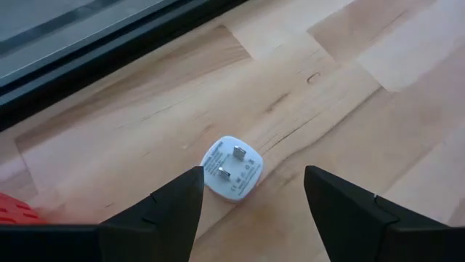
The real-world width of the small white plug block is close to 3.0 centimeters.
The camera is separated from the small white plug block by 11.9 centimeters.
